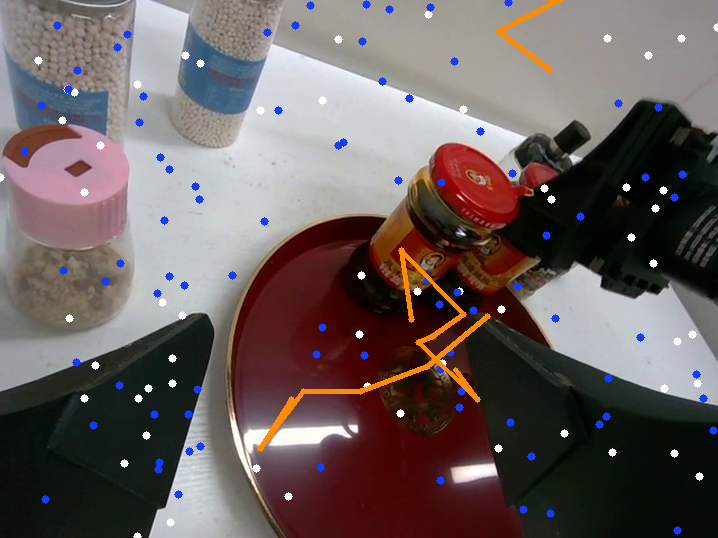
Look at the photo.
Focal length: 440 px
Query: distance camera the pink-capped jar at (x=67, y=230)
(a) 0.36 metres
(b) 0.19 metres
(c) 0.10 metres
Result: b
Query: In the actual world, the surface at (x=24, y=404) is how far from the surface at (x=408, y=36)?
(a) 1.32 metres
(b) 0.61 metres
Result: b
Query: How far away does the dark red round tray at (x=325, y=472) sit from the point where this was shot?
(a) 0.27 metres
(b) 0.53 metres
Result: a
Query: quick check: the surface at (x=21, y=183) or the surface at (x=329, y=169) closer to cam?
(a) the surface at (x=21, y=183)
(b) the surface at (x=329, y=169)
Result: a
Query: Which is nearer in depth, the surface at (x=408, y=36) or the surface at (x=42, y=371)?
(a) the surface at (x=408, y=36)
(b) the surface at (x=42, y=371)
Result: b
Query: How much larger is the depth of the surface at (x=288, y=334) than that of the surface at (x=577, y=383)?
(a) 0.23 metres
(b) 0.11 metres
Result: a
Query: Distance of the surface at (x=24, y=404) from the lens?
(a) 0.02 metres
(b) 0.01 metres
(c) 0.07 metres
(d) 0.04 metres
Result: c
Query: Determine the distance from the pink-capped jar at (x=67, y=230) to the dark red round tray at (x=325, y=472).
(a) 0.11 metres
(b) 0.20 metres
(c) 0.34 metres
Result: b
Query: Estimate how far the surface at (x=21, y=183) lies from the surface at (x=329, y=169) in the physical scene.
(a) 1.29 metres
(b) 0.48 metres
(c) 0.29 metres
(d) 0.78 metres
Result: c
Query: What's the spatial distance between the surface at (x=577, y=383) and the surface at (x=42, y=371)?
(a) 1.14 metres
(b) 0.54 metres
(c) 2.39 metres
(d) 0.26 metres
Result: d
